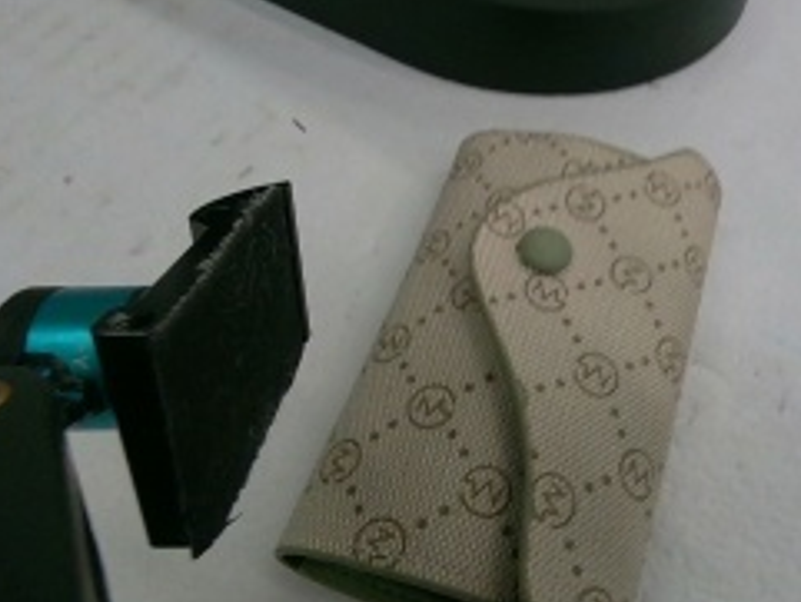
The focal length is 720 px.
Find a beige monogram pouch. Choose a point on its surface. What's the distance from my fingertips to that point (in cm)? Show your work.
Where the fingertips would meet: pixel (557, 321), depth ≈ 11.2 cm
Beige monogram pouch: pixel (473, 513), depth ≈ 11.6 cm
Ahead = object depth - fingertip depth = 11.6 - 11.2 = 0.4 cm
Right of the fingertips ≈ -1.3 cm
Down from the fingertips ≈ 3.1 cm
Distance = √(ahead² + right² + down²) = √(0.4² + (-1.3)² + 3.1²) = 3.4 cm
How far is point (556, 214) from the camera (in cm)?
14.7
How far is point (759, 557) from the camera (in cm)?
14.0
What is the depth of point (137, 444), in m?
0.073
